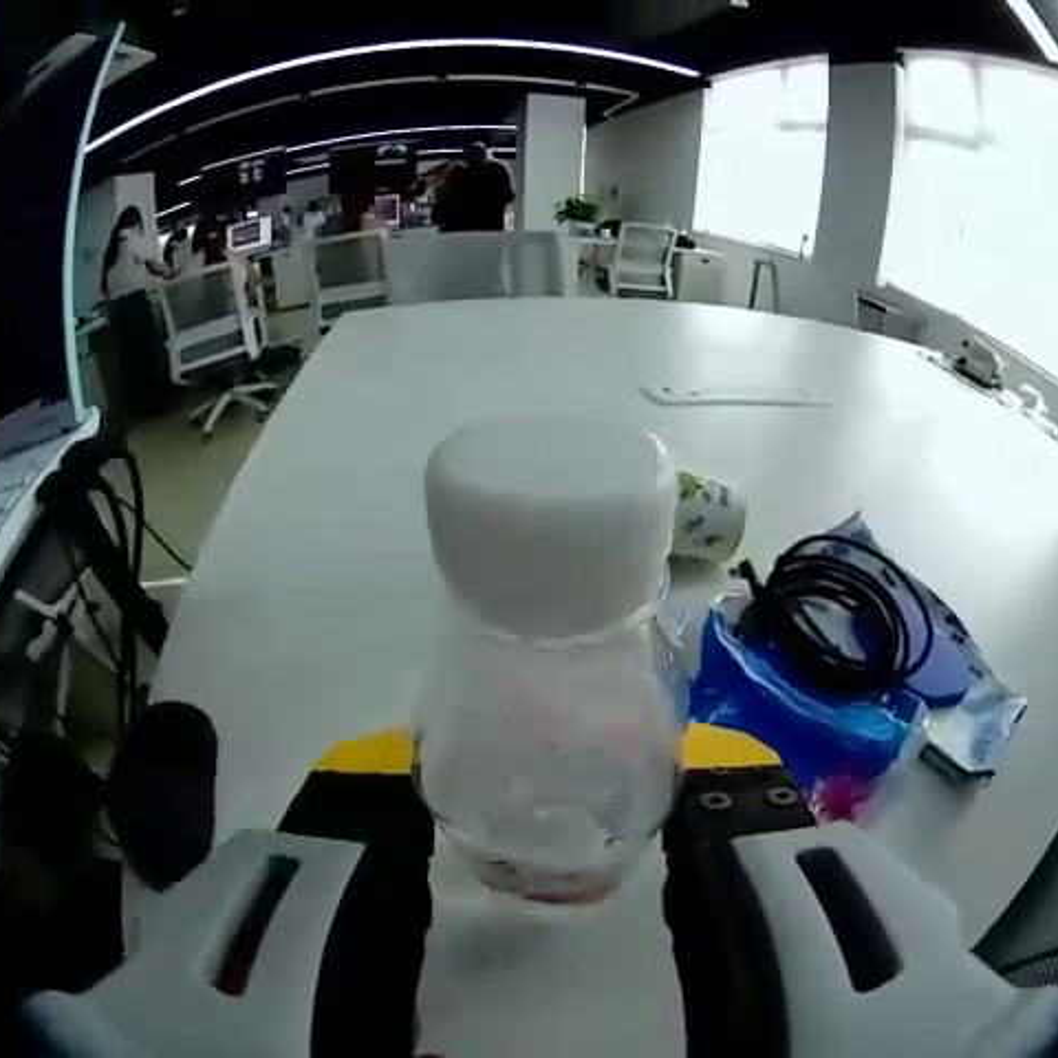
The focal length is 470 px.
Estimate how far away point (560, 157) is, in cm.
437.3
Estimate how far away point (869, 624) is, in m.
0.24
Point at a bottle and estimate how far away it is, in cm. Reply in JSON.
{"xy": [549, 710], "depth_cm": 6.6}
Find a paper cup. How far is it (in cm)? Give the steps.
Pixel: (713, 512)
Endpoints: (707, 561), (713, 479)
Span in the image = sqrt((713 - 707)**2 + (561 - 479)**2) = 82 px
Actual span ~ 5.1 cm
Depth = focal length * actual span / span in the image = 470 * 5.1 / 82 = 29.2 cm
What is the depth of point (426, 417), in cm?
46.0
